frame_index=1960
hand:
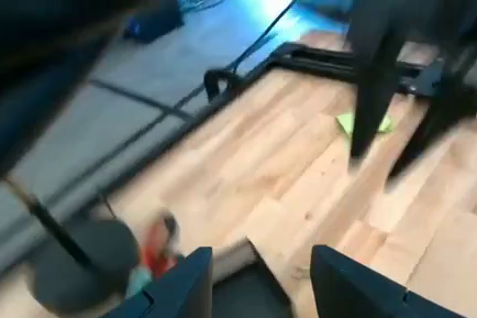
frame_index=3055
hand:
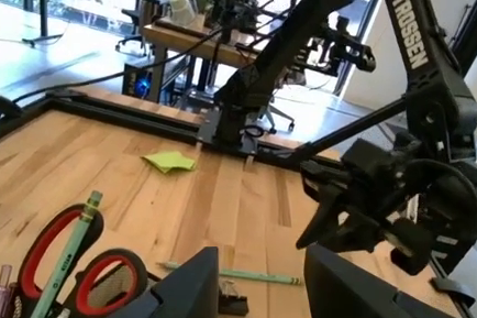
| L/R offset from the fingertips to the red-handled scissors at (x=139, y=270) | 7 cm to the left. |
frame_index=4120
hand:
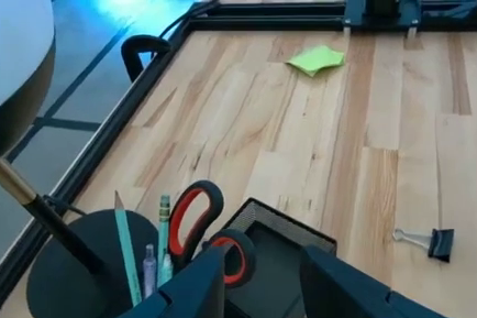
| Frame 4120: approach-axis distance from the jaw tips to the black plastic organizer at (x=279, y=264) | 23 cm. |
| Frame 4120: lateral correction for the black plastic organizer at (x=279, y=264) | Right. |
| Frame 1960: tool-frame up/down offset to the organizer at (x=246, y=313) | 21 cm down. |
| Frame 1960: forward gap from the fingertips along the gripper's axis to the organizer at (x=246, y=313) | 24 cm. |
